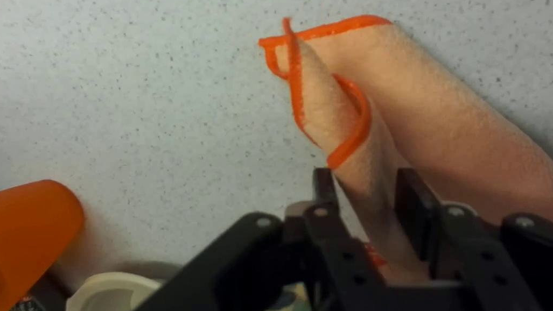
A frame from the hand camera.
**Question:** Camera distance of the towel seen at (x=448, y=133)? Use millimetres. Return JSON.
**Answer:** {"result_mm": 182}

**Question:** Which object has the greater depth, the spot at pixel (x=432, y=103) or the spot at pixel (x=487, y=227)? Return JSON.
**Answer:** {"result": "spot at pixel (x=432, y=103)"}

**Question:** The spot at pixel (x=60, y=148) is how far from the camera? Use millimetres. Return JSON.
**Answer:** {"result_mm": 302}

